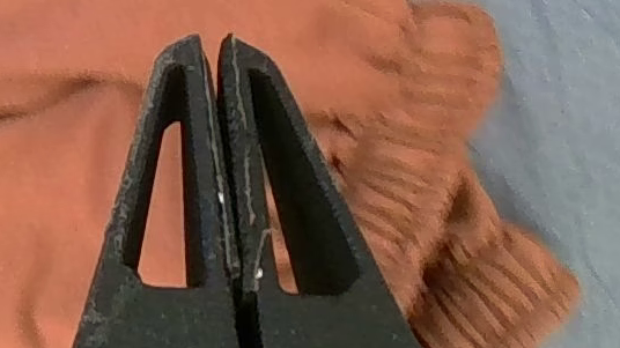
distance from camera to the waistband at [480, 245]? (Unit: centimetres) Just the number.
29.2
What's the z-distance of pixel [184, 76] from the camera? (Unit: centimetres) Just the number.
11.1
distance from camera to pixel [360, 302]? (Unit: centimetres) Just the number.
8.7
How far into the scene is pixel [8, 328], counting from the camera? (Unit: centimetres) Just the number.
27.2
Tell me the distance between pixel [482, 132] and the waistband at [480, 245]. (Unit: centimetres) Just the number.
4.7
